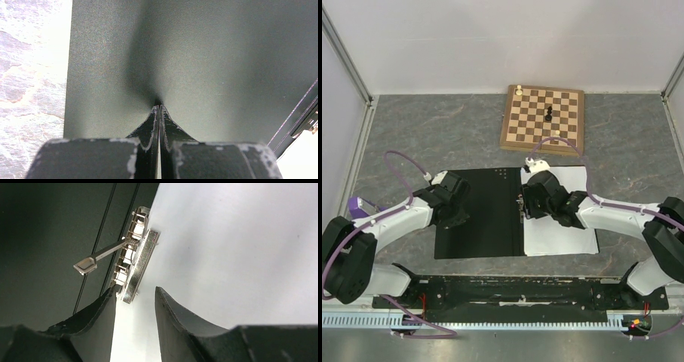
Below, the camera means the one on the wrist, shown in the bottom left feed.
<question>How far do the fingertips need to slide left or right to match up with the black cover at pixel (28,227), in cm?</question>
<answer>10.9 centimetres left</answer>
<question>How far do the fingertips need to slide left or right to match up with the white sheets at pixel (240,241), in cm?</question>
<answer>8.9 centimetres right</answer>
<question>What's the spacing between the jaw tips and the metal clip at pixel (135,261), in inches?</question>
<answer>1.6 inches</answer>
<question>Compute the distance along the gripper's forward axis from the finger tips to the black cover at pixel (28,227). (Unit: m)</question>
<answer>0.076 metres</answer>
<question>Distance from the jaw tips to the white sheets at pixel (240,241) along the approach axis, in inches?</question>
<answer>1.6 inches</answer>
